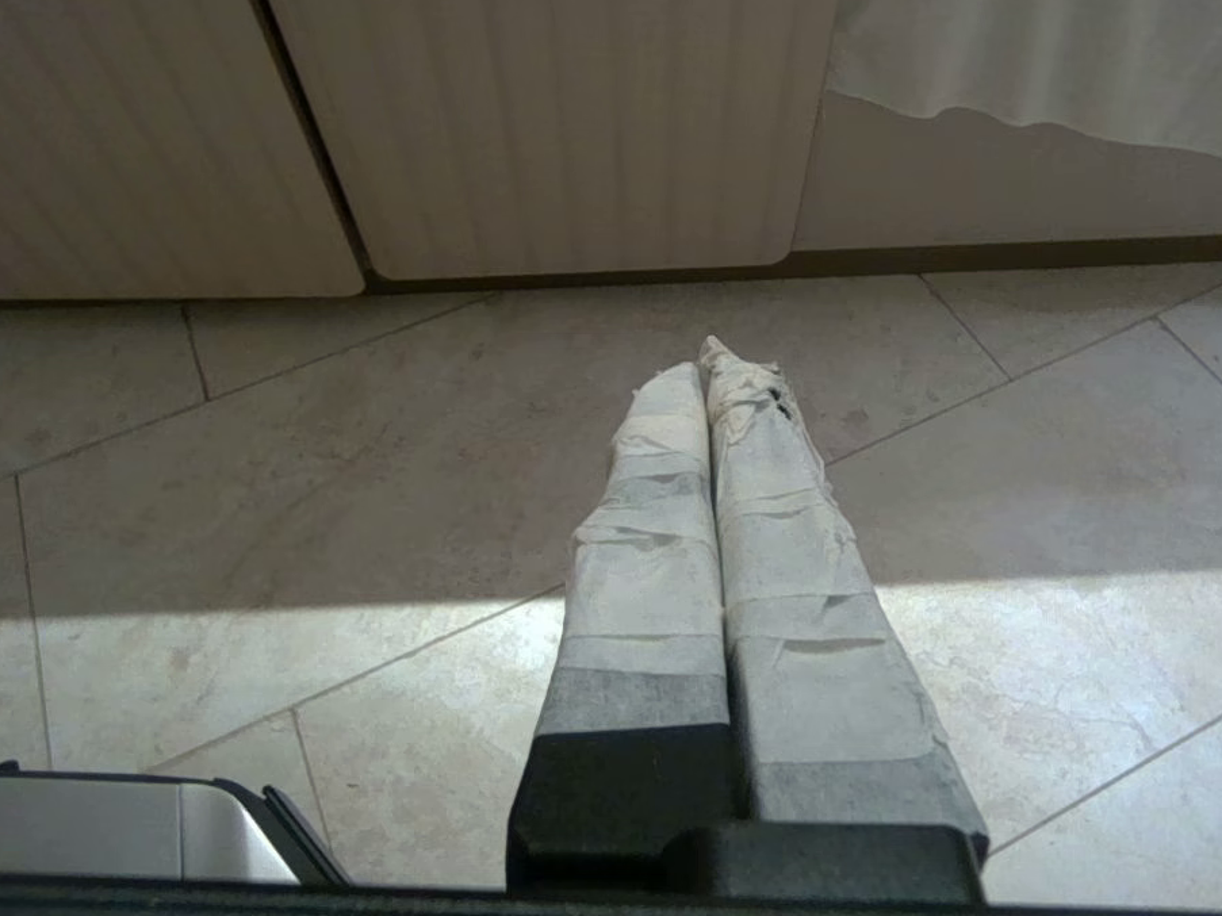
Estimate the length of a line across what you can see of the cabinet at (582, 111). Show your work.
Real span ≈ 41.8 cm
Edge pixels: (313, 111), (816, 111)
Apparent span = 816 − 313 = 503 px
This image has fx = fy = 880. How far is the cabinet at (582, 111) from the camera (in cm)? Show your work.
Depth = focal length × real span / apparent span = 880 × 41.8 / 503 = 73.1 cm
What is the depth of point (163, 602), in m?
0.768
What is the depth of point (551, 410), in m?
0.867
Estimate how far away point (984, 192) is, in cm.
84.3
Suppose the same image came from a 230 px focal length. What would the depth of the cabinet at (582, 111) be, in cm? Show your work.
Depth = focal length × real span / apparent span = 230 × 41.8 / 503 = 19.1 cm
